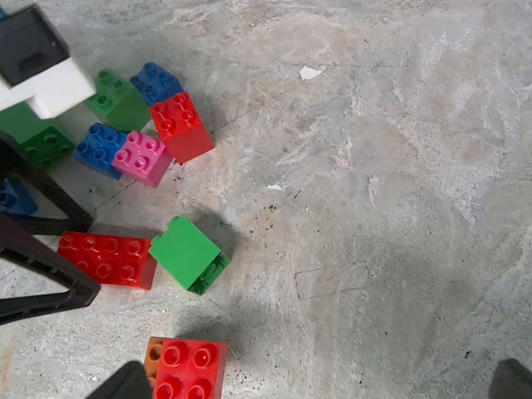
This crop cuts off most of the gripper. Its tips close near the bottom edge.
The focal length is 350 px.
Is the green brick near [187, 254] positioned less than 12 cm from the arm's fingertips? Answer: nope
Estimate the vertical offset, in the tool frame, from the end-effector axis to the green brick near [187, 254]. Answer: down: 5.7 cm
